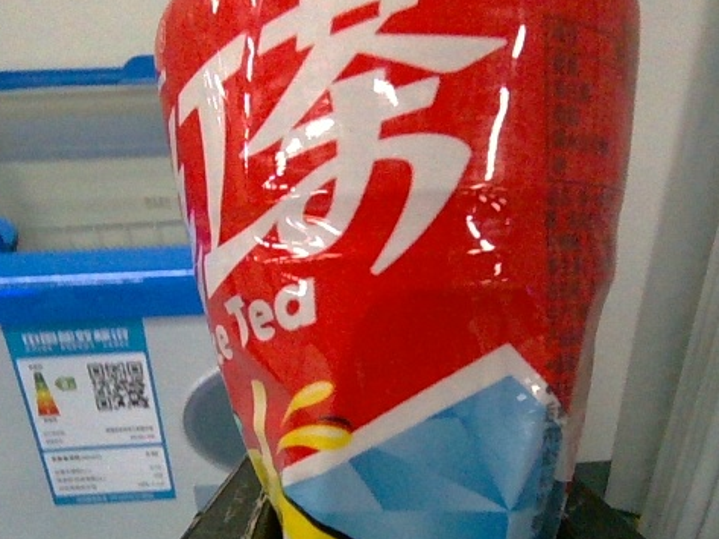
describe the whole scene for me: A red tea package fills the middle of the view, with dark gripper parts at the bottom edge. Behind it on the left is a white appliance with blue trim and a label with a QR code. The background on the right is a plain pale wall.
What's the depth of the drink seen at [388, 242] in this frame? 6.3 centimeters or so.
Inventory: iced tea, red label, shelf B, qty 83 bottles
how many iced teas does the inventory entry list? 83 bottles
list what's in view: red tea drink, white and blue appliance, energy label with QR code, pale wall
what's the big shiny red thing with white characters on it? It's an iced tea drink in red packaging, seen up close.
